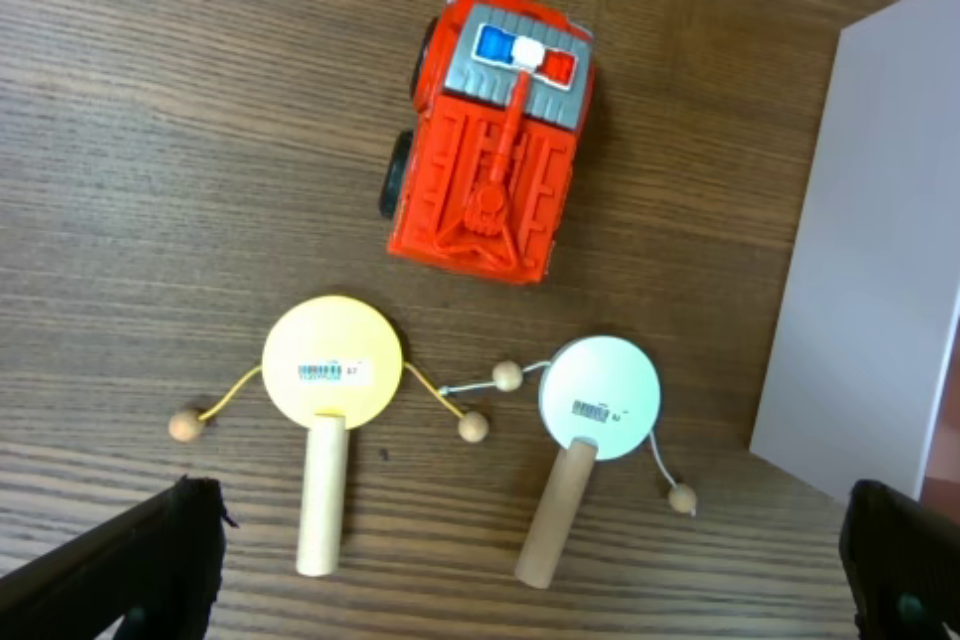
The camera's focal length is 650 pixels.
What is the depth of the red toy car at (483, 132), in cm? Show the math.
Actual size ≈ 4.7 cm
Edge pixels: (420, 116), (574, 156)
Apparent size = √((574 - 420)² + (156 - 116)²) = 159 px
Depth = focal length · actual size / apparent size = 650 · 4.7 / 159 = 19.2 cm
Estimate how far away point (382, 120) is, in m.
0.246
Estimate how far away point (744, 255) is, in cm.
28.0
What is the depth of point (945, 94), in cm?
21.2
